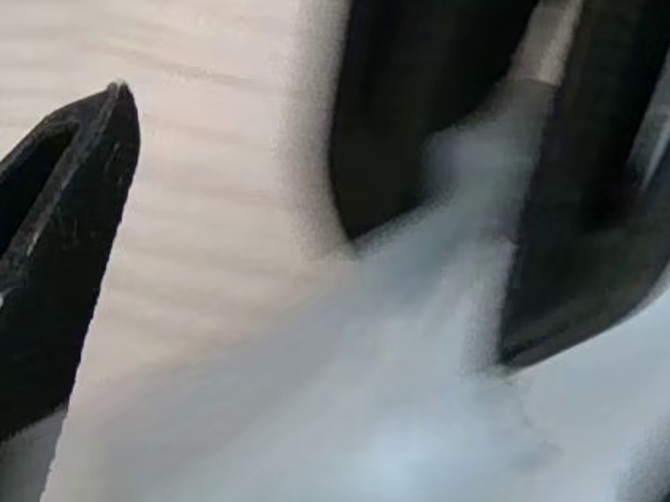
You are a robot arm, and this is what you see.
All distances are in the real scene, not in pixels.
Operator: What is the Euclidean distance between the point at 208,496 and the point at 40,37?
Robot: 13.7 cm
Operator: What's the range from the camera to the point at 159,482?
Robot: 25.7 cm
Operator: From this vantage point, how far off is the point at 320,293?
Robot: 26.9 cm
Operator: What's the 3D distance the point at 320,293 to the point at 217,59?
Robot: 7.5 cm
Operator: Is it the point at 208,496 or the point at 40,37 that's farther from the camera?
Robot: the point at 40,37
Operator: What's the depth of the point at 217,59 in this frame?
Robot: 29.1 cm
Operator: What's the z-distance of the point at 227,95 from the camera?
Robot: 28.7 cm
